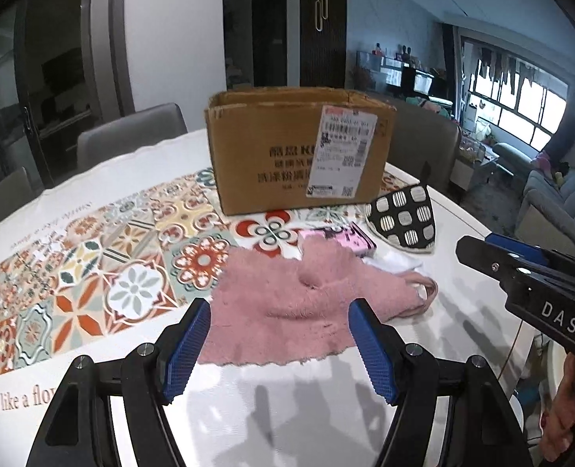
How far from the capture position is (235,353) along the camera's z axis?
18.1 centimetres

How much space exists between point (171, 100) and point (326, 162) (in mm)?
1338

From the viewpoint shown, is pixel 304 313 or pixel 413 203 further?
pixel 413 203

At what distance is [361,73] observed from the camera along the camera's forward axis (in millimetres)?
2374

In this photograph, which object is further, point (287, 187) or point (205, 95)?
point (205, 95)

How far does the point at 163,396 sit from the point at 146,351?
0.019 meters

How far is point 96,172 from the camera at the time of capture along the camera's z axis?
19.18 inches

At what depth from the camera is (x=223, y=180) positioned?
0.283m

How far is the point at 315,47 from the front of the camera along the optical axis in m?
2.072

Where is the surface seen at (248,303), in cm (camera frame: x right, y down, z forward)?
(-3.5, 6.3, 21.2)

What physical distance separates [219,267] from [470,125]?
5958 millimetres

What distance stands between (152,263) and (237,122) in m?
0.191

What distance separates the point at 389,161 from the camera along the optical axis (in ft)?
1.764

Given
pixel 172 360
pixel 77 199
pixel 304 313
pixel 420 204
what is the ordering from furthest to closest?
pixel 77 199 > pixel 420 204 > pixel 304 313 > pixel 172 360

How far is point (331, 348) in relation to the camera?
18.5 centimetres

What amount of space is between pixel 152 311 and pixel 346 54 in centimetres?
317.9

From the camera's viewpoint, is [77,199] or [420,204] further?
[77,199]

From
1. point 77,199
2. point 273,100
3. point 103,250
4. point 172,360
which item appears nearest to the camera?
point 172,360

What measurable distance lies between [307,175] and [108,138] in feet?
2.108

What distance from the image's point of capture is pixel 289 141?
26.5 cm

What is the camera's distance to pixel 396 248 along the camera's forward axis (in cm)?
28.1

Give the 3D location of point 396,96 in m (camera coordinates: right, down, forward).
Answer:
(1.683, -2.102, 3.011)

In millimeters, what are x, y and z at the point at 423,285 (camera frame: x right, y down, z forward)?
(133, 50, 206)
